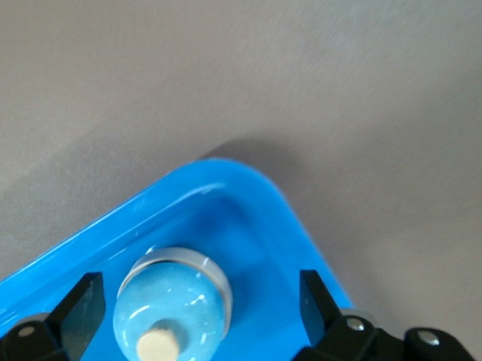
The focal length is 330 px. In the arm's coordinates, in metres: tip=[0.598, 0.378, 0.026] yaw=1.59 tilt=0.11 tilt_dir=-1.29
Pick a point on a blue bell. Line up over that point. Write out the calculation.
Blue bell: at (172, 303)
Where the gripper would land: (206, 262)
Gap right in the image ≈ -0.013 m
Gap up in the image ≈ -0.012 m
Image right, in the arm's axes = (cos(yaw), sin(yaw)) = (cos(1.59), sin(1.59)) = (-0.019, 1.000)
Image up, in the arm's axes = (-sin(yaw), cos(yaw)) = (-1.000, -0.019)
Move = gap right · image right + gap up · image up = -0.013 · (-0.019, 1.000) + (-0.012) · (-1.000, -0.019) = (0.012, -0.013) m
New position = tip + move = (0.598, 0.378) + (0.012, -0.013) = (0.610, 0.365) m
Distance to move = √(0.012² + (-0.013)²) = 0.018 m
Already lined up (within 0.02 m)? 0.018 < 0.02, so yes
